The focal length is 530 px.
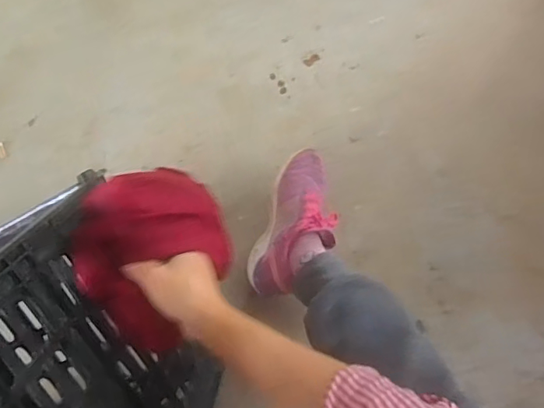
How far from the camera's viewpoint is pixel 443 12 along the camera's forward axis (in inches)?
43.33

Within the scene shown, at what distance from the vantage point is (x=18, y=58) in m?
1.067

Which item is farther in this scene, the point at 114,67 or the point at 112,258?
the point at 114,67

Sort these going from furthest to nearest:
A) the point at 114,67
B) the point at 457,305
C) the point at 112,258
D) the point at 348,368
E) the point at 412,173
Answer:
the point at 114,67, the point at 412,173, the point at 457,305, the point at 112,258, the point at 348,368

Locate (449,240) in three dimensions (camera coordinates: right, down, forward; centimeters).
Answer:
(28.8, 6.0, 89.0)

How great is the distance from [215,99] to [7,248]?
64.4cm

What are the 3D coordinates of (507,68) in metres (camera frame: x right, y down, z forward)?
(0.446, -0.259, 1.047)

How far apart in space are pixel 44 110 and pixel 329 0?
63.6 centimetres

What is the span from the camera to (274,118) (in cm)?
99.6

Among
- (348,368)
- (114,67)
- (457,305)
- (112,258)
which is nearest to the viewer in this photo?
(348,368)

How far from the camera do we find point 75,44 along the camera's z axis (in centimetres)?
107.7

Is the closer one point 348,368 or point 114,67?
point 348,368

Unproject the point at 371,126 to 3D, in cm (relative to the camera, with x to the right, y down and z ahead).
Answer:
(18.2, -14.2, 99.4)

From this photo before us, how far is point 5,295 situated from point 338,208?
608 mm

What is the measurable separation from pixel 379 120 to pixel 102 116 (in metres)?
0.525

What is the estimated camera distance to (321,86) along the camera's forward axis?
103.3 cm

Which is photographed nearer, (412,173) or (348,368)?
(348,368)

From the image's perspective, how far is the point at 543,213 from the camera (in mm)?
896

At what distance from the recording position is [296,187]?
32.38 inches

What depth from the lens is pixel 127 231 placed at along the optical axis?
0.470 meters

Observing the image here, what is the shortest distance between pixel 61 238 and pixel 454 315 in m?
0.610

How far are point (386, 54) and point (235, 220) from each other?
456mm

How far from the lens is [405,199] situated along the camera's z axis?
3.034ft
